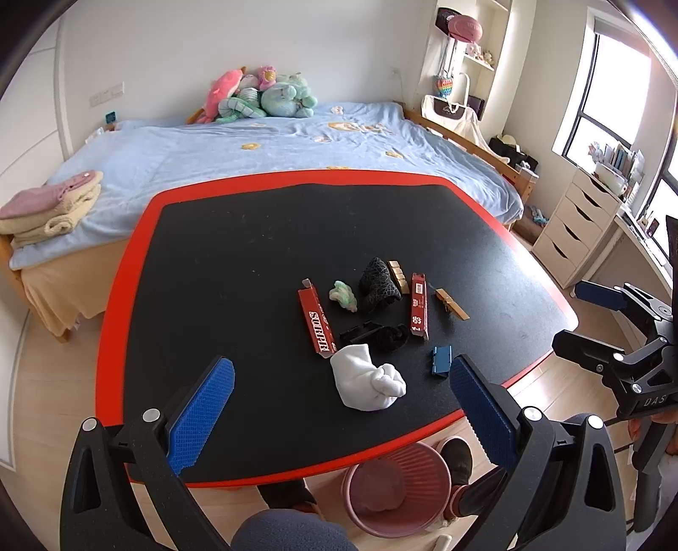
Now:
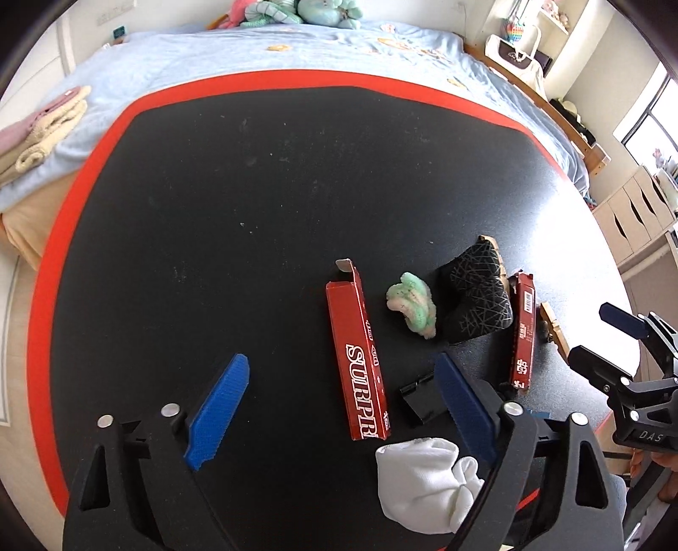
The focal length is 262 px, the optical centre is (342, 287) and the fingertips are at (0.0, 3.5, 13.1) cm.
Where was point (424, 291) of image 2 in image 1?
[346, 287]
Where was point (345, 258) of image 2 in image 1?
[306, 279]
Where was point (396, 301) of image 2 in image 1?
[332, 294]
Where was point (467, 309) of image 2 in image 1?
[371, 293]
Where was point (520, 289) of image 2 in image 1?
[412, 282]
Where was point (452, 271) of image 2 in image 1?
[362, 277]
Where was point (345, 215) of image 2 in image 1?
[306, 262]
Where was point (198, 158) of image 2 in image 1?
[217, 239]
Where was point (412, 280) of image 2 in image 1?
[339, 283]
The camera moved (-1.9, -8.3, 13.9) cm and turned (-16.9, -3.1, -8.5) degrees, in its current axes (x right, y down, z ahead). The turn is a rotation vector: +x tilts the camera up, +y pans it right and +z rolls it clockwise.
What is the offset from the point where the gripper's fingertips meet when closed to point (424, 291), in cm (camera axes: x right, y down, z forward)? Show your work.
In image 1: (346, 287)
Lens distortion: small
Corrected for the turn = (346, 287) rotated by (16.9, 3.1, 8.5) degrees = (367, 209)
Disparity in y = 209 - 291 = -82 px
Pixels from centre = 209 - 287 = -78 px
Depth = (focal length · move down - pixels from centre · move ahead) / disparity = (262 · (-8.3) - (-78) · 13.9) / (-82) = (-2174.6 - (-1084.2)) / (-82) = -1090.4 / (-82) = 13.3 cm
Right of the camera = (x - centre x) · depth / focal length = (424 - 342) · 13.3 / 262 = 4.2 cm
Down from the camera = (y - centre y) · depth / focal length = (291 - 287) · 13.3 / 262 = 0.2 cm
From the fingertips = (right, down, depth) - fingertips = (4.2, 0.2, 13.3) - (0.0, 3.5, 13.1) = (4.2, -3.3, 0.2) cm
Between the fingers? no
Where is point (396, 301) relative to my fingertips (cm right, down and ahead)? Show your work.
In image 1: (332, 294)
Lens distortion: small
Corrected for the turn = (332, 294) rotated by (16.9, 3.1, 8.5) degrees = (351, 215)
Disparity in y = 215 - 301 = -86 px
Pixels from centre = 215 - 287 = -72 px
Depth = (focal length · move down - pixels from centre · move ahead) / disparity = (262 · (-8.3) - (-72) · 13.9) / (-86) = (-2174.6 - (-1000.8)) / (-86) = -1173.8 / (-86) = 13.6 cm
Right of the camera = (x - centre x) · depth / focal length = (396 - 342) · 13.6 / 262 = 2.8 cm
Down from the camera = (y - centre y) · depth / focal length = (301 - 287) · 13.6 / 262 = 0.7 cm
From the fingertips = (right, down, depth) - fingertips = (2.8, 0.7, 13.6) - (0.0, 3.5, 13.1) = (2.8, -2.8, 0.5) cm
Between the fingers? no
